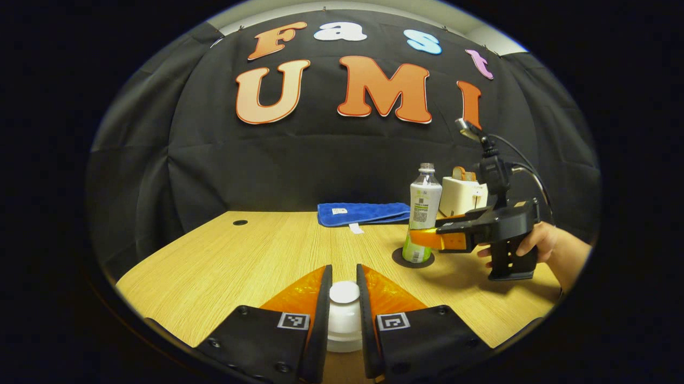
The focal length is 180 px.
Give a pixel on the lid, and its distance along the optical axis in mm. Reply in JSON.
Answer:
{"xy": [344, 293], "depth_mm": 102}

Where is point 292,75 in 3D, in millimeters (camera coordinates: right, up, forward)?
(-189, 506, 499)

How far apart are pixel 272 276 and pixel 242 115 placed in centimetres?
63.2

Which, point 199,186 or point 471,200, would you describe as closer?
point 471,200

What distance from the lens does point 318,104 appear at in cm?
54.8

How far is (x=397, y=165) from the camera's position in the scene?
613mm

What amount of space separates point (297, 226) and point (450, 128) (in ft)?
2.27

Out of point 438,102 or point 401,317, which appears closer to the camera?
point 401,317

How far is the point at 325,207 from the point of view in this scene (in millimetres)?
636

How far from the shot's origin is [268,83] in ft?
1.64

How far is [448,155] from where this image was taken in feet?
1.82

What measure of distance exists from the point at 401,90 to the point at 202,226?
912 millimetres

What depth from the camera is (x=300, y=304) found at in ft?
0.27

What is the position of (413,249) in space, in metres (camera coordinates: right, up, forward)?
(0.142, -0.129, 0.306)

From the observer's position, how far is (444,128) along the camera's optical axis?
53.1 centimetres

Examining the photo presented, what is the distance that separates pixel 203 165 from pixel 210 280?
0.55 metres

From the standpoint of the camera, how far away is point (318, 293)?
0.10m

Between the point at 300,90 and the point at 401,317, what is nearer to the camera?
the point at 401,317
